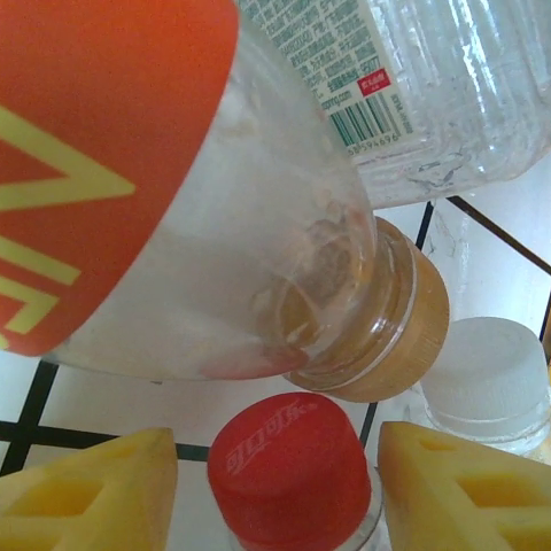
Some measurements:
Project the fingertip-to-white cap seen at (489, 372) vector onto the approach axis: how long is it?
A. 10 mm
B. 45 mm
C. 21 mm
D. 4 mm

C

What is the full left/right, up/down, forward/back move of the jaws toward the orange label seen at (129, 172)?
A. left by 15 mm; down by 63 mm; back by 26 mm
B. left by 15 mm; up by 63 mm; back by 26 mm

B

How far above or below the gripper's pointing line does the white cap seen at (489, 372) sit in the in-hand camera? No need to be exact.

Up by 3 mm

Which way should the end effector shift to line up with the white cap seen at (489, 372), left or right?
A. right
B. left

A

Is the red cap seen at (288, 465) within a radius of 26 mm around the gripper fingertips?
A. No
B. Yes

B

